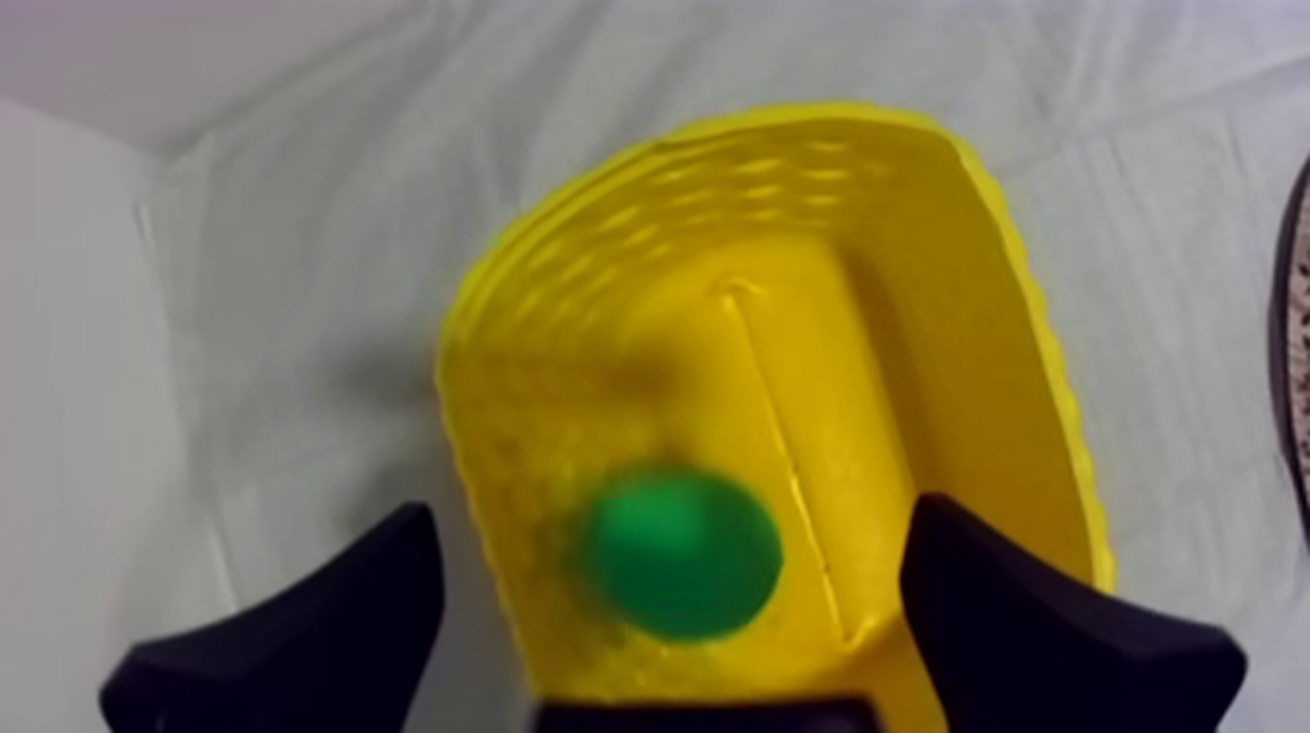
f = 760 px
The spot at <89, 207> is 6.8 cm above the table.
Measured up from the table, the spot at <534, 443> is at 6.7 cm.
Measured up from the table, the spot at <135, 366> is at 3.6 cm.
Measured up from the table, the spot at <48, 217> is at 10.2 cm.
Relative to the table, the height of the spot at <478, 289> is 11.0 cm.
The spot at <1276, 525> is 0.0 cm above the table.
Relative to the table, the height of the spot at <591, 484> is 3.7 cm.
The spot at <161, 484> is 3.0 cm above the table.
